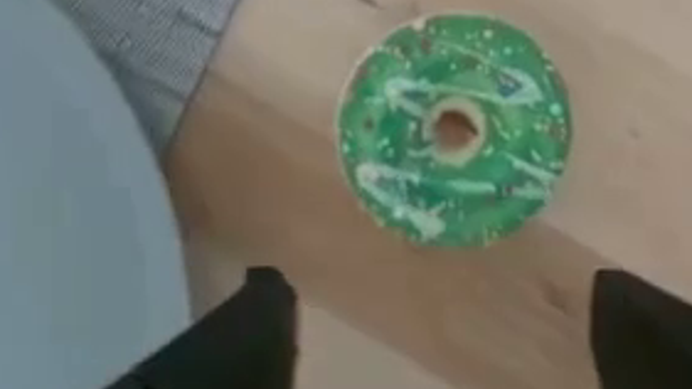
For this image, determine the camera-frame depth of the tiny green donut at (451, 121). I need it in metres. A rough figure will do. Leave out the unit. 0.16
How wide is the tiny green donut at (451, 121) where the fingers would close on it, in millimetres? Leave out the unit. 47
